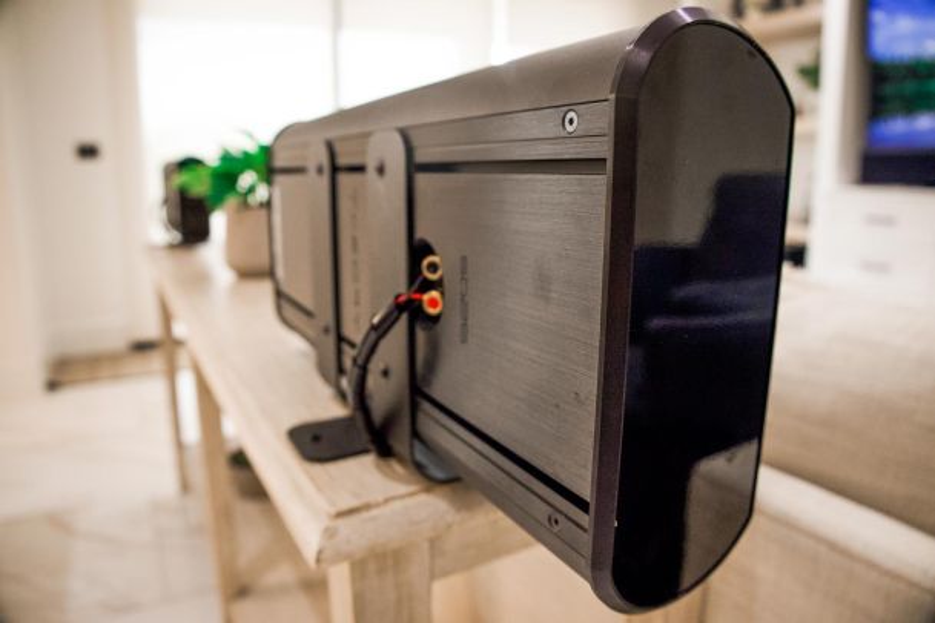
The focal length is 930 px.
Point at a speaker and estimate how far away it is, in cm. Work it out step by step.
Pixel: (562, 286)
Edge pixels: (465, 79), (700, 580)
Apparent size = √((700 - 465)² + (580 - 79)²) = 553 px
Actual size ≈ 25.1 cm
Depth = focal length · actual size / apparent size = 930 · 25.1 / 553 = 42.2 cm
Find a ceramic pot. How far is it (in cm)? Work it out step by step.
Pixel: (247, 240)
Edge pixels: (241, 203), (252, 275)
Apparent size = √((252 - 241)² + (275 - 203)²) = 73 px
Actual size ≈ 9.1 cm
Depth = focal length · actual size / apparent size = 930 · 9.1 / 73 = 115.9 cm
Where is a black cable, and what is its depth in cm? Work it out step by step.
Pixel: (364, 365)
Edge pixels: (373, 450), (419, 278)
Apparent size = √((419 - 373)² + (450 - 278)²) = 178 px
Actual size ≈ 10.1 cm
Depth = focal length · actual size / apparent size = 930 · 10.1 / 178 = 52.8 cm
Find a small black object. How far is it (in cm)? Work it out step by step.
Pixel: (329, 439)
Edge pixels: (290, 439), (366, 439)
Apparent size = 366 - 290 = 76 px
Actual size ≈ 4.7 cm
Depth = focal length · actual size / apparent size = 930 · 4.7 / 76 = 57.5 cm
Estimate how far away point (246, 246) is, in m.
1.149
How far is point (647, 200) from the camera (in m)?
0.375
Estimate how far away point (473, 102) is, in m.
0.454
